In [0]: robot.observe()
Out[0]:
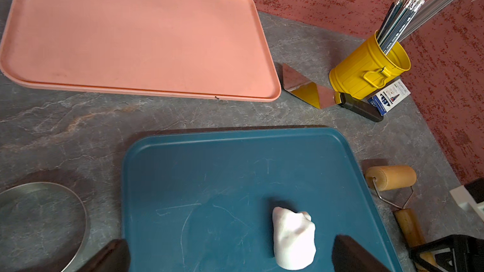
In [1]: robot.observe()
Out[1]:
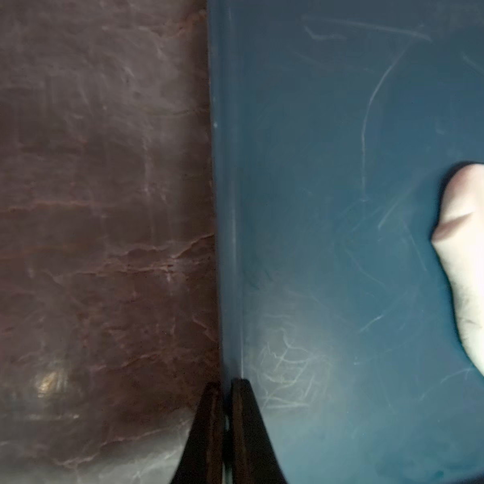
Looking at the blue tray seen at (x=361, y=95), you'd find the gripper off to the left in this shot.
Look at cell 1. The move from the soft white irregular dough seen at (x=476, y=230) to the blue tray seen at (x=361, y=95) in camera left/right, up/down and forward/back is 1.9 in left, 1.8 in up and 0.3 in back.
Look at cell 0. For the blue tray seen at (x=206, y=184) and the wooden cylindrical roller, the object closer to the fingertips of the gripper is the blue tray.
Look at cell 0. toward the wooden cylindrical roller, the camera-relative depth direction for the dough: farther
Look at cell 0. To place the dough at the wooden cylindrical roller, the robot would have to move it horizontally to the right in the image.
